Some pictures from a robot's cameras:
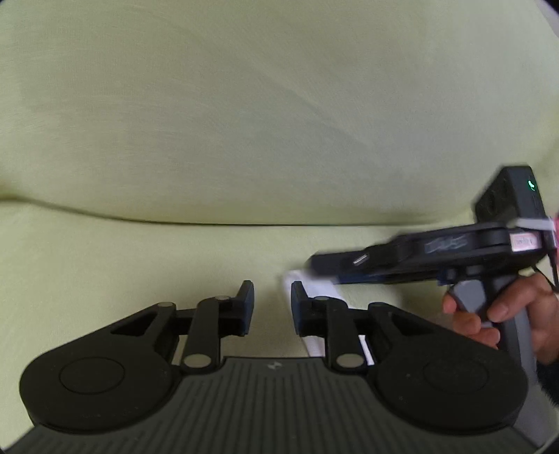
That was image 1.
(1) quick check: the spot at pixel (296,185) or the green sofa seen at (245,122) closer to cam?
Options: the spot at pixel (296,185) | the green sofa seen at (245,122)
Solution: the green sofa seen at (245,122)
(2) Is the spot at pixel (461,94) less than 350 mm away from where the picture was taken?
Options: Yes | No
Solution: Yes
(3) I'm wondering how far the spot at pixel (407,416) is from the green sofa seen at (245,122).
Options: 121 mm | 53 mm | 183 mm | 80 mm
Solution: 183 mm
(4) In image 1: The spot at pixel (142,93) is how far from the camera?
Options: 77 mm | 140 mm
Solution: 140 mm
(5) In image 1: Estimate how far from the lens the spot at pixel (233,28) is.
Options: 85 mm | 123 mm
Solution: 123 mm
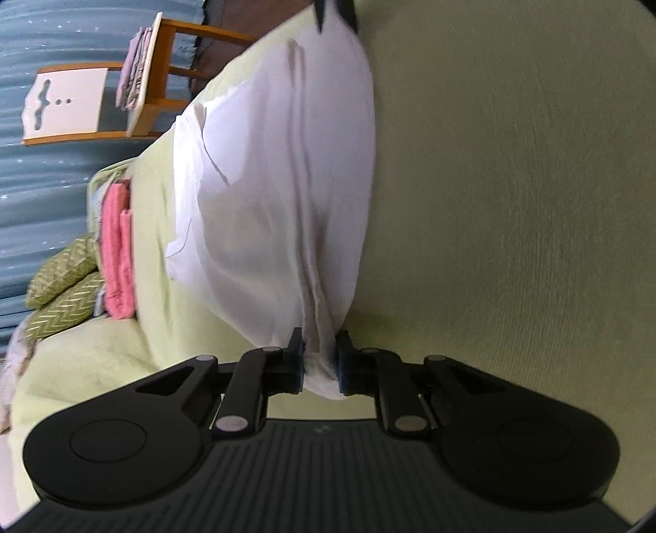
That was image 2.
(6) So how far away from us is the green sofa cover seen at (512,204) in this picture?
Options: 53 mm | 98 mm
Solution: 98 mm
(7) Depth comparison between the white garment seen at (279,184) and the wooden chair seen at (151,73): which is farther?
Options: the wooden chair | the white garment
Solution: the wooden chair
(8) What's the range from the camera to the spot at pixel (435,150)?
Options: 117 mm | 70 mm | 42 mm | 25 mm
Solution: 117 mm
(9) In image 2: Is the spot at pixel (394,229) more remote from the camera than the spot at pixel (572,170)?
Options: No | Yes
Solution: Yes
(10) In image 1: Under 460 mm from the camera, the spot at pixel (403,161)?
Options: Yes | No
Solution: Yes
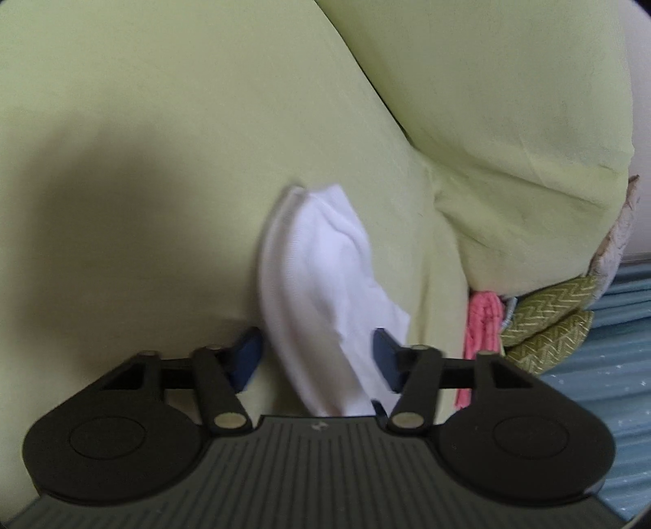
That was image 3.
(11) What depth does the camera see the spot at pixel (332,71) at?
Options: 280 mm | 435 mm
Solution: 280 mm
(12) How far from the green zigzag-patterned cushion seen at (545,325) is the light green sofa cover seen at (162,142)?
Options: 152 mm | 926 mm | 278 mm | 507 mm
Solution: 926 mm
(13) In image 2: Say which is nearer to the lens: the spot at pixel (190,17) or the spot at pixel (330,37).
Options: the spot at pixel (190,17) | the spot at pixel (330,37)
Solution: the spot at pixel (330,37)
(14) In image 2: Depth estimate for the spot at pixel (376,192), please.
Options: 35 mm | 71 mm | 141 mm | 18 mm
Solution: 141 mm
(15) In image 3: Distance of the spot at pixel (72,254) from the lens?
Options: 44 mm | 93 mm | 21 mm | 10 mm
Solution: 93 mm
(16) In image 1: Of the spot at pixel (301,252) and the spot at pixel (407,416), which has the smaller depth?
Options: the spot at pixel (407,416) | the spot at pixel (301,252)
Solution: the spot at pixel (407,416)
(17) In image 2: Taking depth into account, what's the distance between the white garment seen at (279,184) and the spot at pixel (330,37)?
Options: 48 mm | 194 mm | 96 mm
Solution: 96 mm
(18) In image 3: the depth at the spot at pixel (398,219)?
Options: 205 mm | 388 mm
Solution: 388 mm
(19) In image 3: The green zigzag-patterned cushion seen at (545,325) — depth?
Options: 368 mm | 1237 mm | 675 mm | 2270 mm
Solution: 675 mm
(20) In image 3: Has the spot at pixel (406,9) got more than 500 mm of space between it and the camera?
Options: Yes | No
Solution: No
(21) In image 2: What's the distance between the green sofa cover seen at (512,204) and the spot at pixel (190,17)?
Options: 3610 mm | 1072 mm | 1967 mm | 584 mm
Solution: 1967 mm
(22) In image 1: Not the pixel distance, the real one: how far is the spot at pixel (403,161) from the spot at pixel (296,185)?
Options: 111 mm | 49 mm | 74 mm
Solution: 111 mm
